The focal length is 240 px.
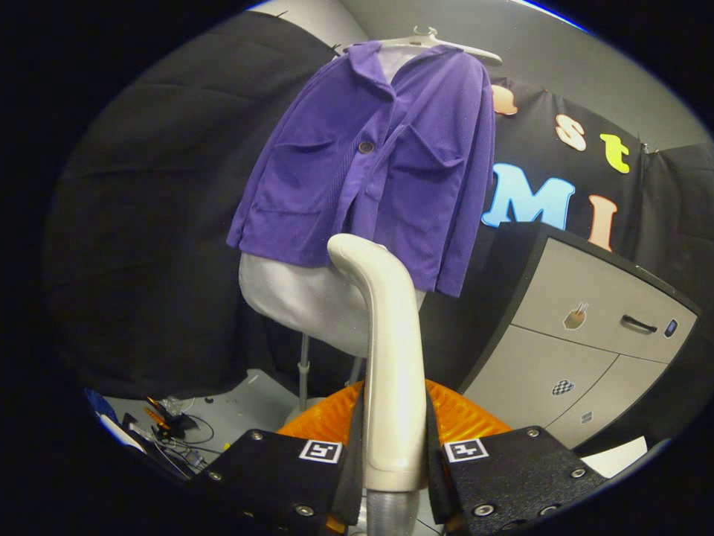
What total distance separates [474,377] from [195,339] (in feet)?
3.621

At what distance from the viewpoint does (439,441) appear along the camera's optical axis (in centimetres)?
6.3

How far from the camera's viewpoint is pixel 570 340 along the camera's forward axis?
0.241 m

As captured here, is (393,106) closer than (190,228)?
Yes

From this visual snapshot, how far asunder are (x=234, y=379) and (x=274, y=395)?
24.5cm

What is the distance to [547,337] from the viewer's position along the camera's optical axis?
0.848 feet

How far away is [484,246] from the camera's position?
79.3cm

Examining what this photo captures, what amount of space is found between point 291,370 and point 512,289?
126.6 cm

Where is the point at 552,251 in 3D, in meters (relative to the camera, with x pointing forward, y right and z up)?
(0.247, 0.255, 0.029)

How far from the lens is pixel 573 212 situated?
64.5 cm

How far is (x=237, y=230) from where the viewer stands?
42.6cm

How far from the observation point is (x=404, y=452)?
0.220 feet

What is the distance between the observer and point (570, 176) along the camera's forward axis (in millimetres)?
630

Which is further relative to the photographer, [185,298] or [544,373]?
[185,298]

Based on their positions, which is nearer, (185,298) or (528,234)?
(528,234)

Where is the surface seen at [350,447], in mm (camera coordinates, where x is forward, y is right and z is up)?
(64, -6, -72)

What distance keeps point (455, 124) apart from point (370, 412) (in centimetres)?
40.9

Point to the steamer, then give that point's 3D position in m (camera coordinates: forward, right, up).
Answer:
[393, 357], at (0.109, 0.016, -0.049)
